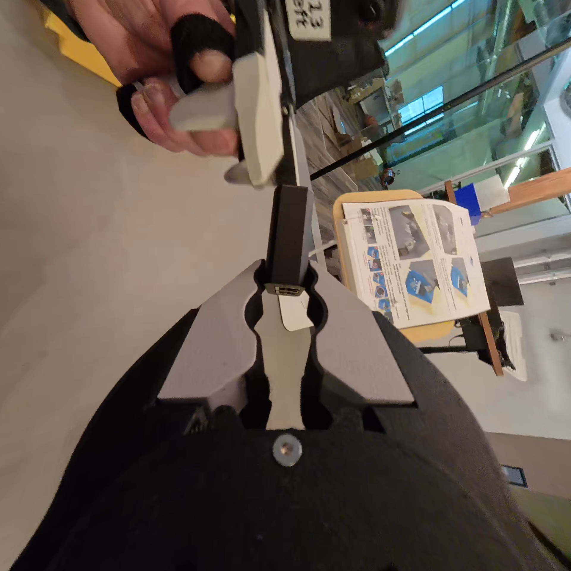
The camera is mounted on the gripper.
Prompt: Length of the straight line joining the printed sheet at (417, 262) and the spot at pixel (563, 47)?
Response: As the crow flies, the printed sheet at (417, 262) to the spot at pixel (563, 47) is 183.8cm.

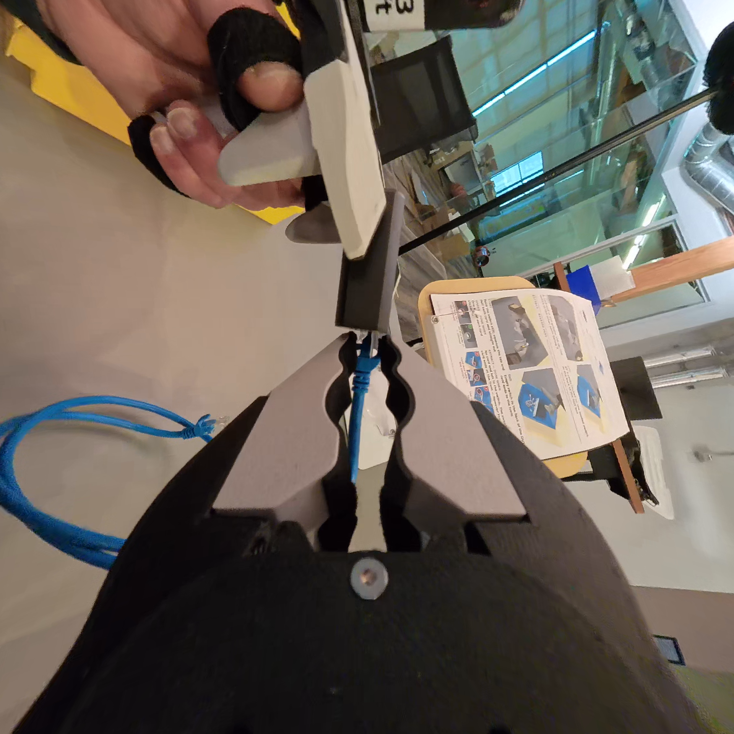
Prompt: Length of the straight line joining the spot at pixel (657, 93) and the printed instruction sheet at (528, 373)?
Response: As the crow flies, the spot at pixel (657, 93) to the printed instruction sheet at (528, 373) is 456.1cm.

